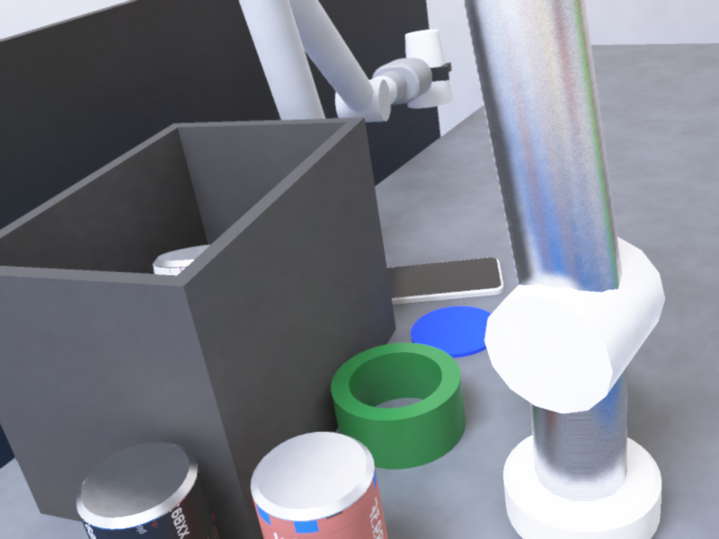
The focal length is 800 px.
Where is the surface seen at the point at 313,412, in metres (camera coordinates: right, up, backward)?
(-0.036, -0.113, -0.632)

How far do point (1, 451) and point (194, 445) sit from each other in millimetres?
663

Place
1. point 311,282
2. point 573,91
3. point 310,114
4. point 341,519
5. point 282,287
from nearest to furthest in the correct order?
1. point 573,91
2. point 341,519
3. point 282,287
4. point 311,282
5. point 310,114

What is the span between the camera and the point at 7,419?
1.942 ft

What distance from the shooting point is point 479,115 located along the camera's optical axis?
1.37 metres

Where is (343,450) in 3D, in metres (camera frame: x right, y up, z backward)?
(-0.009, -0.109, -0.483)

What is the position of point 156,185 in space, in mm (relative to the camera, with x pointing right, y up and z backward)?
(-187, 77, -740)

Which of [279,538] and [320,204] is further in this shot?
[320,204]

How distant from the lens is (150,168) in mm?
730

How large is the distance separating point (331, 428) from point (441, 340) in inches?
6.15

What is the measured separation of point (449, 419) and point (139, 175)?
1.135ft

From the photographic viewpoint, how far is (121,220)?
2.285 feet

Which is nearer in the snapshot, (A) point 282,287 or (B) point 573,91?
(B) point 573,91

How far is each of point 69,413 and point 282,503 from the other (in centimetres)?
19.6

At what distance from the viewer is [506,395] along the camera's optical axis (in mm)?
683

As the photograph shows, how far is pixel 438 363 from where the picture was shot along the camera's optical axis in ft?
2.15

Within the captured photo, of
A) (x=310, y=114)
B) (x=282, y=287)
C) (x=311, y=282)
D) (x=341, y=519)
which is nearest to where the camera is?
(x=341, y=519)

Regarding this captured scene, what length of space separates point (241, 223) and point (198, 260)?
0.172ft

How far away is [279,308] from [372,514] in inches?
6.66

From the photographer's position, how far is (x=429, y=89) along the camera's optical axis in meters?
1.29

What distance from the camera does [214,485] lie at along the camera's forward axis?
0.54 meters

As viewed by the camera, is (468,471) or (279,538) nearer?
(279,538)

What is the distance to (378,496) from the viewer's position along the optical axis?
47.8 cm
